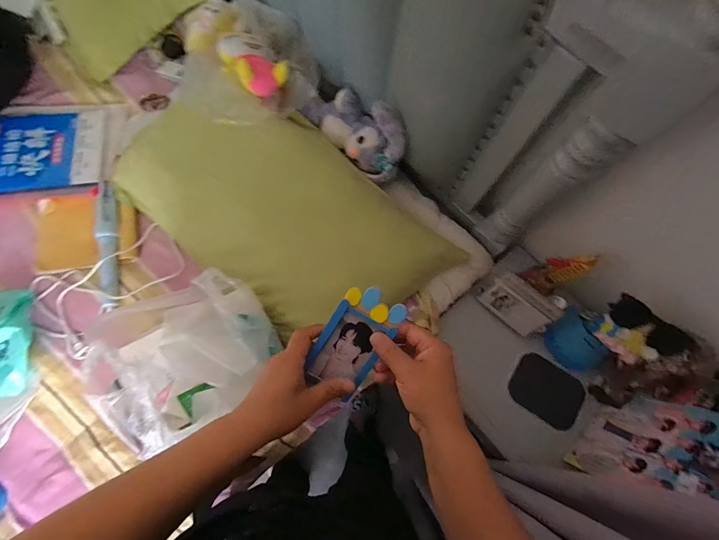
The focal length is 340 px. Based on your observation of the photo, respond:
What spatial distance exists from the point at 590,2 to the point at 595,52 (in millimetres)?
54

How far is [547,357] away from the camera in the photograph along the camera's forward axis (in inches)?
28.98

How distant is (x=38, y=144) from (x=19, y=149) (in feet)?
0.117

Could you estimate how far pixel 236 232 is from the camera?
0.707 metres

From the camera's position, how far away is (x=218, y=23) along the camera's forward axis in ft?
2.875

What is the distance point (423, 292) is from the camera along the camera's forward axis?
0.735 m

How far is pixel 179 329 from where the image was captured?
0.559 m

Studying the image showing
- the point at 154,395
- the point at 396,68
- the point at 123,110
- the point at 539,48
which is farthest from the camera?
the point at 123,110

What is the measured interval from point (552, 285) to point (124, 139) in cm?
102.1

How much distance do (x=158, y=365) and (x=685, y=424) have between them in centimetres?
89.9

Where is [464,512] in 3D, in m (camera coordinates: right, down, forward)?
(0.089, 0.207, 0.289)

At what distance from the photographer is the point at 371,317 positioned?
0.356m

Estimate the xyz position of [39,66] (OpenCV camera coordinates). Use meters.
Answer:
(-0.790, -0.502, 0.834)

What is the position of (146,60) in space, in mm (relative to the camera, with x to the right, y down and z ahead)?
(-540, -532, 858)

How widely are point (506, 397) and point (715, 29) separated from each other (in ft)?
2.191

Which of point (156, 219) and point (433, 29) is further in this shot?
point (156, 219)

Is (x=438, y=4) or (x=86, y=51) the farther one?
(x=86, y=51)

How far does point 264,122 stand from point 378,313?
0.565 metres

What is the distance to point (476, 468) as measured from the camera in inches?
11.84

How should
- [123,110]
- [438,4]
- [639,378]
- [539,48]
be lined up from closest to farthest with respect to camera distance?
[539,48], [438,4], [639,378], [123,110]

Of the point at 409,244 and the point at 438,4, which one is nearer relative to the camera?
the point at 438,4

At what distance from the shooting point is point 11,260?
0.712m

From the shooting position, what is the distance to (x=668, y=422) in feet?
1.968
